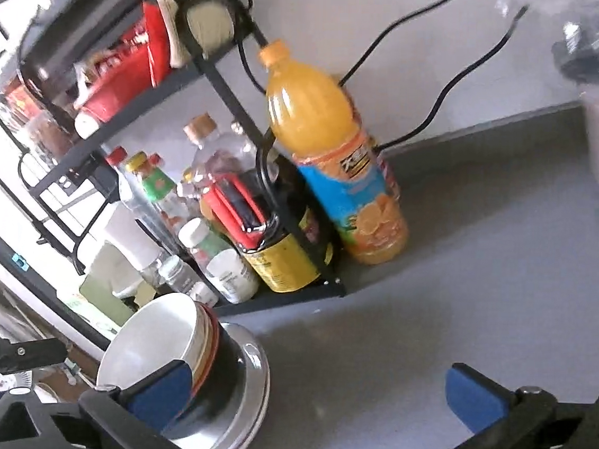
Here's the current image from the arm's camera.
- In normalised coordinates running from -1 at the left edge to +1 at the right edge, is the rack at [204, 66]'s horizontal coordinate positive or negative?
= negative
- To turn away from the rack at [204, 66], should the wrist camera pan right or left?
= right
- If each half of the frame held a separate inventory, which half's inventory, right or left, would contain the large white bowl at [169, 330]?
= left
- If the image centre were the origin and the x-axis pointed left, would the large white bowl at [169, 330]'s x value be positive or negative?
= positive
